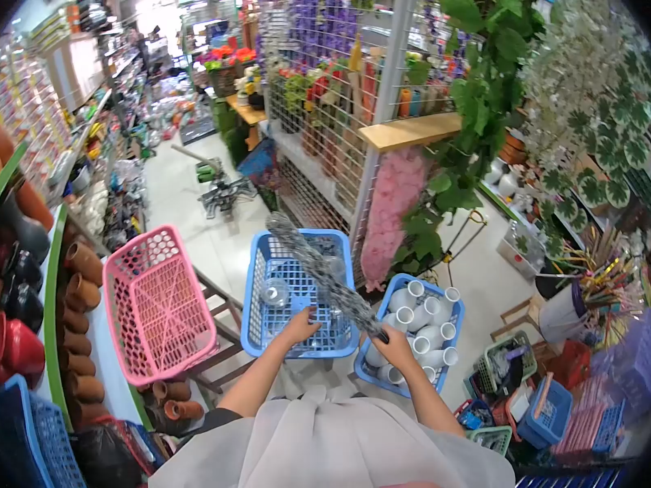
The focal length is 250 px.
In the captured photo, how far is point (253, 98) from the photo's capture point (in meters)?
1.553

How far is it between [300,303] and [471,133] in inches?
28.44

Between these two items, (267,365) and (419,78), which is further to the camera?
(419,78)

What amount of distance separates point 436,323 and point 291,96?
1.095 meters

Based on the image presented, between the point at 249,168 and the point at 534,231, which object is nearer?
the point at 249,168

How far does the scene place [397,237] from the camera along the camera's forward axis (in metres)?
0.812

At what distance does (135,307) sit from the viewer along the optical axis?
2.106 feet

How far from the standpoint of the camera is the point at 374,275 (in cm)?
97.5

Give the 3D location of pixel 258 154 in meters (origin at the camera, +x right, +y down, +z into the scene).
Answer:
(-0.388, -0.525, 1.356)

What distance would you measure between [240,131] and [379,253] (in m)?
1.744

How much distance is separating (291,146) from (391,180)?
725mm

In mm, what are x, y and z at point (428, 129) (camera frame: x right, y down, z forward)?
(265, -295, 554)

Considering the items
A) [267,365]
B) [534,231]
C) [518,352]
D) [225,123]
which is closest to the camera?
[267,365]

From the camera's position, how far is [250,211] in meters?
1.970

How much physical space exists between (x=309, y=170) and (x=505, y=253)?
1715 millimetres

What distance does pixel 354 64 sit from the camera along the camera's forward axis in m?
0.545

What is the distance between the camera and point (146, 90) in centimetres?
284.4

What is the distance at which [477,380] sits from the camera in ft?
3.724

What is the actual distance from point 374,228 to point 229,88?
1.667 meters

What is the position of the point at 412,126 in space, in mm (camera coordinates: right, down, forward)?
(217, -292, 546)

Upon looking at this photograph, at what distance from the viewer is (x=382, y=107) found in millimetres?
512

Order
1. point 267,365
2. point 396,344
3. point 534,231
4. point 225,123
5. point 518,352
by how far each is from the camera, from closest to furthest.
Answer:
point 267,365 → point 396,344 → point 518,352 → point 534,231 → point 225,123

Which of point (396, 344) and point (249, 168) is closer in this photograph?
point (396, 344)
